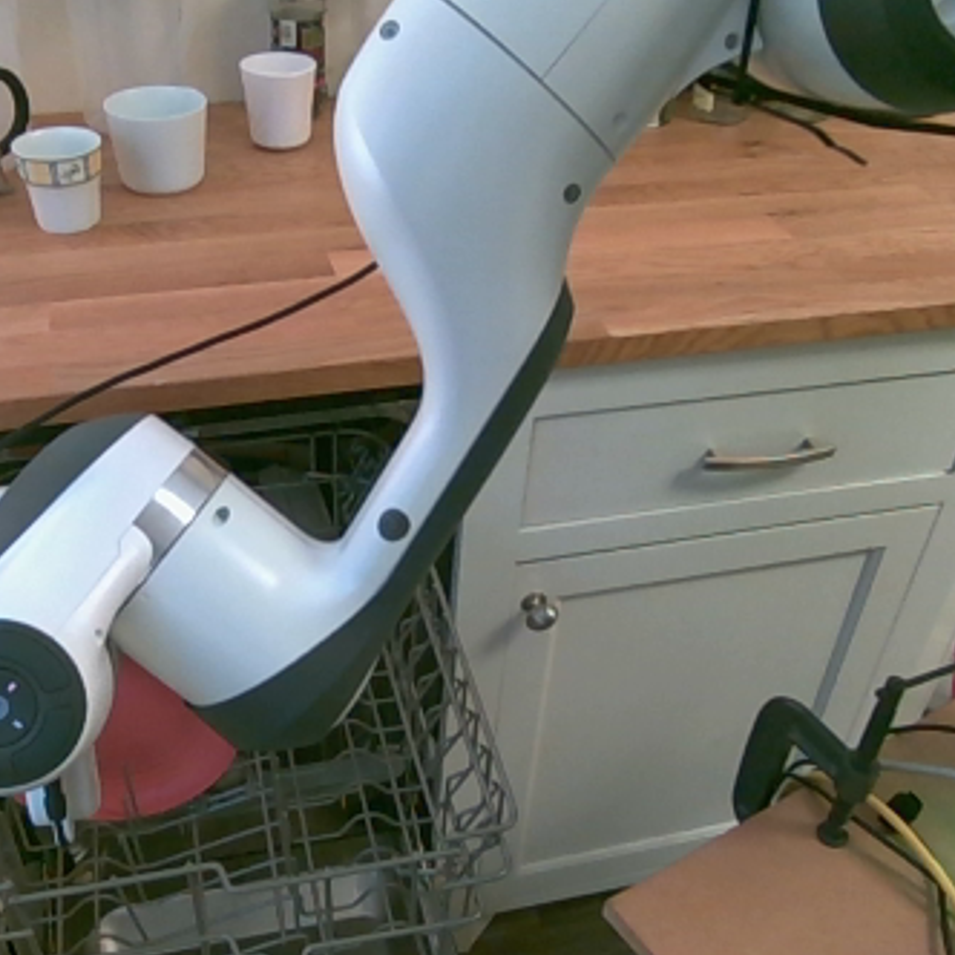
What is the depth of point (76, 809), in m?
0.61
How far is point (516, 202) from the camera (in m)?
0.40
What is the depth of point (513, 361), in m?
0.43
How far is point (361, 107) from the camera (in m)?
0.40
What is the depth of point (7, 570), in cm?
46.1
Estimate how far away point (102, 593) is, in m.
0.46
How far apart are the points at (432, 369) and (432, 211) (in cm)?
6.5
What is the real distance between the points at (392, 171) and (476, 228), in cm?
3.6
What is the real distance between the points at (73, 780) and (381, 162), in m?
0.38
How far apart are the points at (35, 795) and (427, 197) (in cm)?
39.0
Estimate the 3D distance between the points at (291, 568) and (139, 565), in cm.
6.9
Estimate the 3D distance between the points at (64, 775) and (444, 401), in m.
0.32
